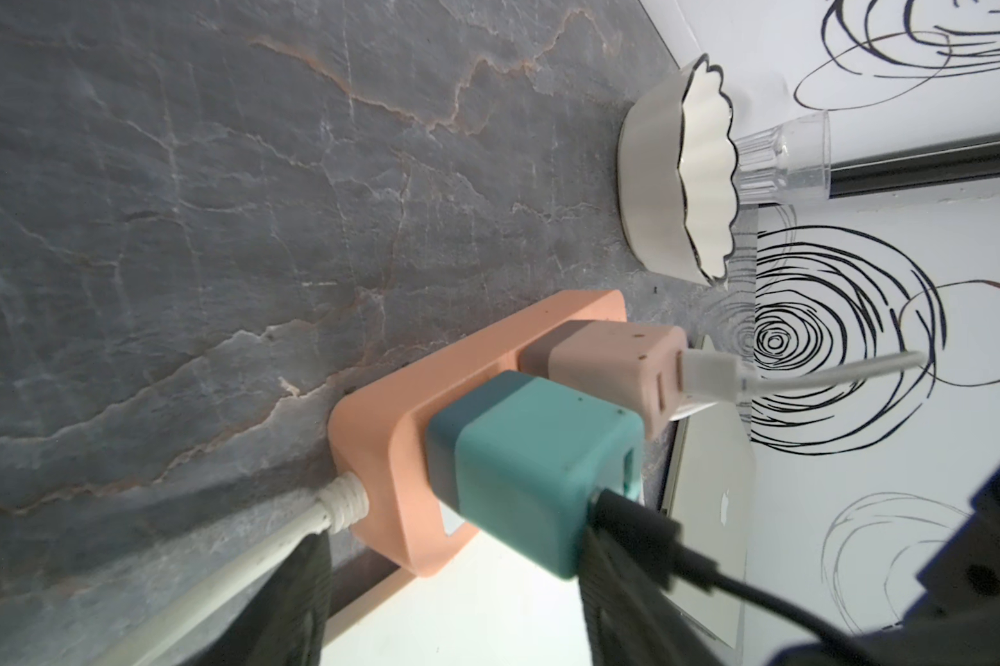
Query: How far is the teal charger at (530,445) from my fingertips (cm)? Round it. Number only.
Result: 3
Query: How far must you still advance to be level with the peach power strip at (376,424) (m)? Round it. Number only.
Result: 0.03
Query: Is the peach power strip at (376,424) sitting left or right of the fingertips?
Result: left
